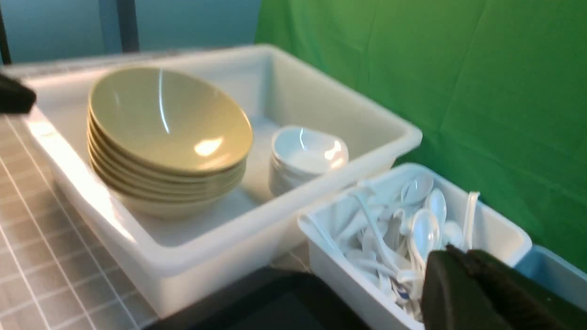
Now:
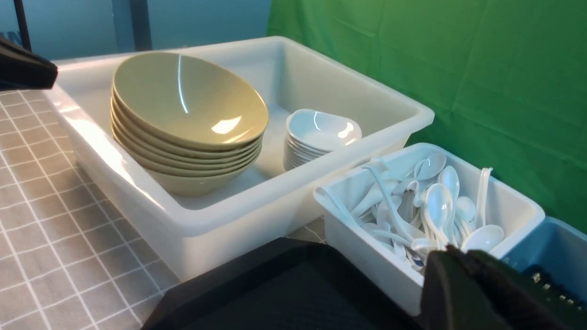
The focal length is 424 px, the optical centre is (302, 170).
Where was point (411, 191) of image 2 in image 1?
[398, 218]
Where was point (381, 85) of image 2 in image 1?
[370, 102]
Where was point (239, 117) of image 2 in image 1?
[222, 137]
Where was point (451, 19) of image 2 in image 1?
[441, 40]
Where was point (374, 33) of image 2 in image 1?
[363, 49]
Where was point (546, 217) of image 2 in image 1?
[534, 245]
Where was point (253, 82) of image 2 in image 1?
[239, 94]
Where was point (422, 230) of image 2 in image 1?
[408, 259]
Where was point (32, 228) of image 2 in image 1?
[3, 256]
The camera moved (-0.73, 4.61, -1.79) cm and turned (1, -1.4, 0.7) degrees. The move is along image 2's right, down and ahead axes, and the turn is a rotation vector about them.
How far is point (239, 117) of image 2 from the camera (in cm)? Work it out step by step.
Same point in image 1: (222, 137)
Lens distortion: small
Without the rotation = (222, 137) rotated by (-1, 1.4, -0.7) degrees = (232, 145)
Disparity in y = 145 - 117 = 28 px
Pixels from centre = 145 - 170 = -25 px
Depth = (focal length * move down - pixels from centre * move ahead) / disparity = (424 * 4.61 - (-25) * (-1.79)) / 28 = (1954.64 - 44.75) / 28 = 1909.89 / 28 = 68.2 cm
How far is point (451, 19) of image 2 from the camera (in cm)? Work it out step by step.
Same point in image 1: (441, 40)
Lens distortion: small
Without the rotation = (441, 40) rotated by (-1, 1.4, -0.7) degrees = (450, 45)
Disparity in y = 45 - 19 = 26 px
Pixels from centre = 45 - 170 = -125 px
Depth = (focal length * move down - pixels from centre * move ahead) / disparity = (424 * 4.61 - (-125) * (-1.79)) / 26 = (1954.64 - 223.75) / 26 = 1730.89 / 26 = 66.6 cm
